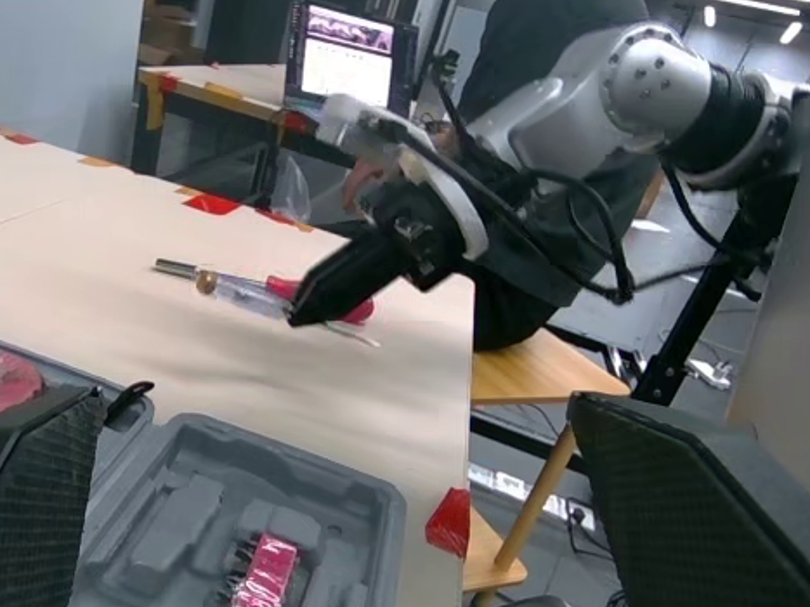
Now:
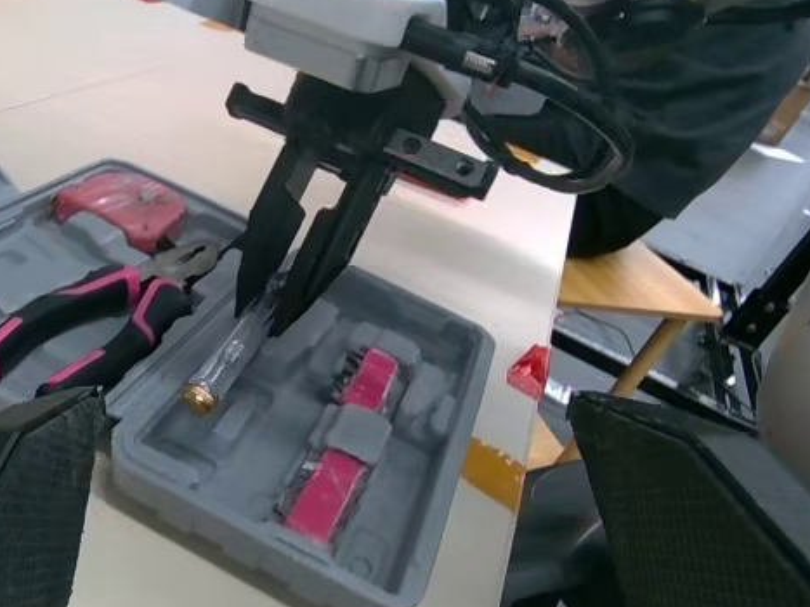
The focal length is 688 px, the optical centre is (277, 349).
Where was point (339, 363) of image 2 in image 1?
[227, 558]
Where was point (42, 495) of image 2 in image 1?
on the gripper
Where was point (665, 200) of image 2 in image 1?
[559, 289]
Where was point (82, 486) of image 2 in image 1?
on the gripper
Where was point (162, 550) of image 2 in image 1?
out of view
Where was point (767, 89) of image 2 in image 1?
[631, 180]
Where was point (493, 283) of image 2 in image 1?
[399, 417]
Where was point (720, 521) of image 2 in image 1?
on the gripper
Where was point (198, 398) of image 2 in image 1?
out of view
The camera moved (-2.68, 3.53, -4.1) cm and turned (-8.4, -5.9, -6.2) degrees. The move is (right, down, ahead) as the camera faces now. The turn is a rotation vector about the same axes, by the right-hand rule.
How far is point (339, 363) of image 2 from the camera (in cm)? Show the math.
In image 1: (227, 558)
Lens distortion: small
With the camera's turn undone = (227, 558) rotated by (8.4, 5.9, 6.2) degrees = (282, 449)
Disparity in y = 449 - 363 = 86 px
Pixels from centre = 449 - 349 = 100 px
Depth = (focal length × move down - pixels from centre × move ahead) / disparity = (688 × 3.53 - 100 × (-4.1)) / 86 = (2428.64 - (-410)) / 86 = 2838.64 / 86 = 33.0 cm
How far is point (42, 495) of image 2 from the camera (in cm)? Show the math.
In image 1: it moves with the camera, so can't triangulate
Estimated depth ≈ 7.8 cm
